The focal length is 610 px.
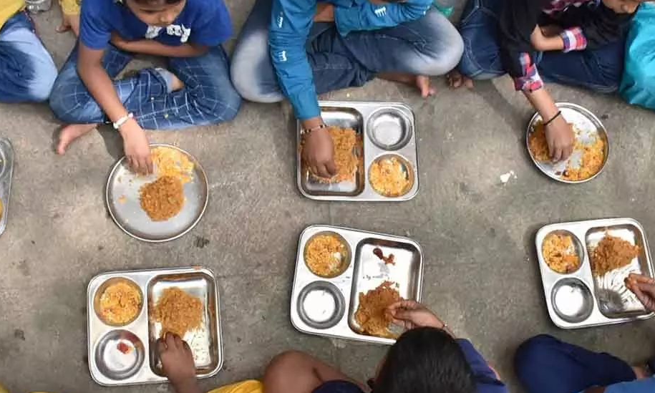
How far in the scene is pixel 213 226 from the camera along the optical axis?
2667 mm

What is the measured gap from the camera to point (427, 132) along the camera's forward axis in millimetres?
2924

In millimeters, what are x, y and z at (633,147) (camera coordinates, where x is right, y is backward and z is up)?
(1493, -3051, 240)

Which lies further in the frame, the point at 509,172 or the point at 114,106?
the point at 509,172

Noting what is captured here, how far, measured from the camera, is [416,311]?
242 cm

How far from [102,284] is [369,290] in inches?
43.5

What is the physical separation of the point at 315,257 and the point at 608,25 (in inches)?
63.2

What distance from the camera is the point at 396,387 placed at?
1.68 metres

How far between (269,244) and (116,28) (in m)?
1.07

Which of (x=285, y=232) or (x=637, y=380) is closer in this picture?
(x=637, y=380)

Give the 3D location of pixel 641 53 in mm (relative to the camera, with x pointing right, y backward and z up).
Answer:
(1413, -2821, 643)

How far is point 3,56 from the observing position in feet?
8.22

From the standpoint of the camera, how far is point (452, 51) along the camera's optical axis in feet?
9.02

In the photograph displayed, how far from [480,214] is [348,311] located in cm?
79

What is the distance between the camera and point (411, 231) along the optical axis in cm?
279

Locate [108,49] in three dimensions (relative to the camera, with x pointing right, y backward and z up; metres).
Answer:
(-0.94, -2.61, 0.63)

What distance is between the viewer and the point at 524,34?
2.53m

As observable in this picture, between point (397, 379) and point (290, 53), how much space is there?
1.40 meters

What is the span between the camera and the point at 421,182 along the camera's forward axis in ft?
9.38

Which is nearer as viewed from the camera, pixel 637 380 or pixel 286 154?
pixel 637 380

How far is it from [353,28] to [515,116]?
956mm
